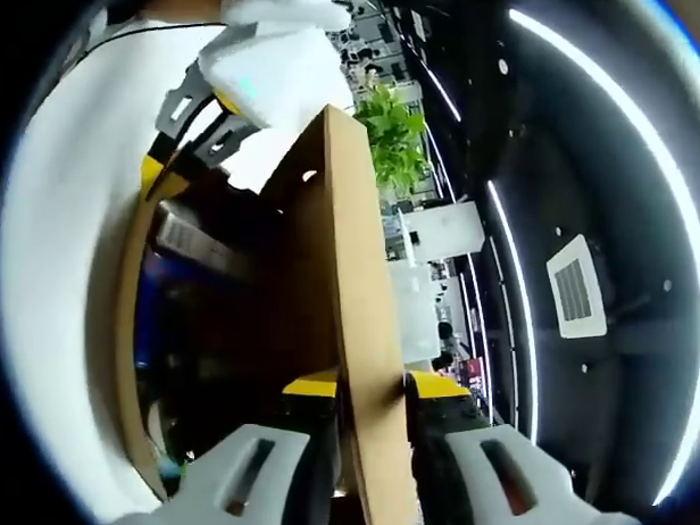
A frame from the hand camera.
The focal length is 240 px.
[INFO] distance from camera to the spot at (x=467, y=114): 3.5m.
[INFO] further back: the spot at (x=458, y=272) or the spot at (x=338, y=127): The spot at (x=458, y=272).
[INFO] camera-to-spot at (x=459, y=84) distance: 3.2m.
